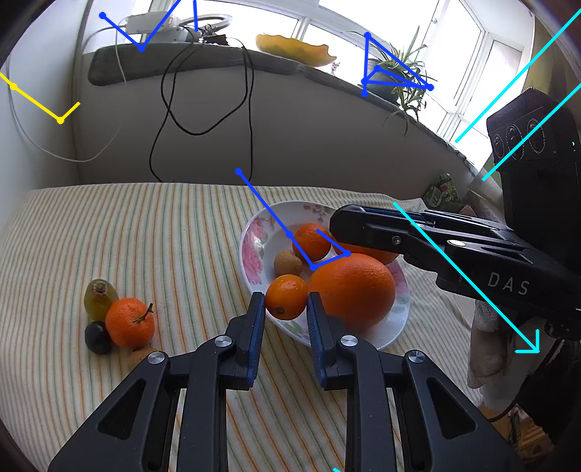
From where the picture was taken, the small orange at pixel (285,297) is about 0.11 m away.
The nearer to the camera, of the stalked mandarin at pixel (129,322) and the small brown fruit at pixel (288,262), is the stalked mandarin.
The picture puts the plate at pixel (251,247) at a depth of 0.19 m.
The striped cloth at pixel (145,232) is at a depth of 0.19 m.
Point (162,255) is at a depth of 0.18 m.
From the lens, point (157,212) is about 0.22 m away.
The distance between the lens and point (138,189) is 0.23 m.
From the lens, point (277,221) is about 0.23 m away.
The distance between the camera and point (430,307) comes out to 0.24 m.
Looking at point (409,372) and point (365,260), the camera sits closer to point (409,372).
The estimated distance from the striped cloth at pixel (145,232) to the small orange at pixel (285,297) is 0.17 m.
